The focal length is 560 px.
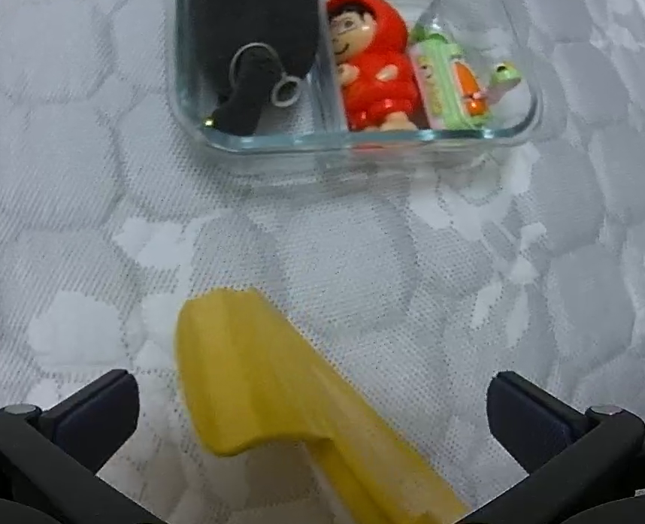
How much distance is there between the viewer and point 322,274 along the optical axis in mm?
279

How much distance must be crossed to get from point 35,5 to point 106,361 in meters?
0.212

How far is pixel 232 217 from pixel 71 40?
0.461 feet

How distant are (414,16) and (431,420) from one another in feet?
0.794

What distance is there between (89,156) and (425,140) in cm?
16.9

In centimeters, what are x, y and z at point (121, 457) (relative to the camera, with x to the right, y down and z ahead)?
(-9.2, 9.1, 23.7)

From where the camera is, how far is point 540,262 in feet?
1.009

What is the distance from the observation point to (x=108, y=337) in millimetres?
248

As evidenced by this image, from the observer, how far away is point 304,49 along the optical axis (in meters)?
0.253

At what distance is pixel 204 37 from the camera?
0.801ft

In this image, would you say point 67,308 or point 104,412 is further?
point 67,308

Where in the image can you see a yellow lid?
[279, 406]

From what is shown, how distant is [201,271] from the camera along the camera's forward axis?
26.5 cm

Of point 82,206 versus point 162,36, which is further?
point 162,36

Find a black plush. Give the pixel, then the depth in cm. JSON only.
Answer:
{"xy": [250, 25], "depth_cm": 23.8}

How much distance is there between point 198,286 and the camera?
26.3 cm

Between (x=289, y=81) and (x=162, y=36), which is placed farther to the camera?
(x=162, y=36)

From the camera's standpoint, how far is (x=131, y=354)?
0.817ft

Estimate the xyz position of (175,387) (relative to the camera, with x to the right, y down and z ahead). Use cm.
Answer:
(-6.7, 5.8, 25.0)

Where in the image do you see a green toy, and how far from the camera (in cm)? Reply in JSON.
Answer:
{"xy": [449, 82], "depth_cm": 27.6}

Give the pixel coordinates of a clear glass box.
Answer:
(523, 104)
